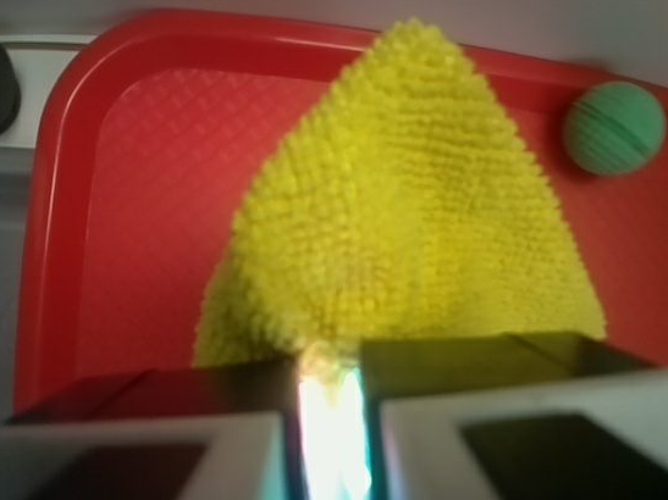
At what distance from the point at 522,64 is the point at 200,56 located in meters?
0.147

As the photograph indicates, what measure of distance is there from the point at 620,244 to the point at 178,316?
0.692 feet

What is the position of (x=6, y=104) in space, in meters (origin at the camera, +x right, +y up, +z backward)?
(-0.143, 0.064, -0.163)

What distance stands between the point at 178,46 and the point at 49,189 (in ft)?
0.262

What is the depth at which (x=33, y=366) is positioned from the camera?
0.156m

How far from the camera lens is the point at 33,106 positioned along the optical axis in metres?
0.169

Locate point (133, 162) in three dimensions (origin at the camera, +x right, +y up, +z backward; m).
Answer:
(-0.085, 0.037, -0.169)

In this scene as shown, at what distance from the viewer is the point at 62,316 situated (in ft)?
0.528

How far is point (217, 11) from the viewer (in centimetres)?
16.9

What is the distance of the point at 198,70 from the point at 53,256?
0.100 meters

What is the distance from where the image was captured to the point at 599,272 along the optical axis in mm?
190

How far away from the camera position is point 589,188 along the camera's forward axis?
191mm

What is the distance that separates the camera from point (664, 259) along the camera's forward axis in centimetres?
19.5

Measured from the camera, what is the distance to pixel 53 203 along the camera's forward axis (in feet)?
0.520

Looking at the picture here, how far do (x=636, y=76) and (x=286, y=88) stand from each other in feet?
0.587

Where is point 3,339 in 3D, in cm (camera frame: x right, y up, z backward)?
(-14.3, -3.9, -16.3)

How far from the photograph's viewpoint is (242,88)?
175 mm

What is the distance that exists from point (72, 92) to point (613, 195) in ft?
0.827
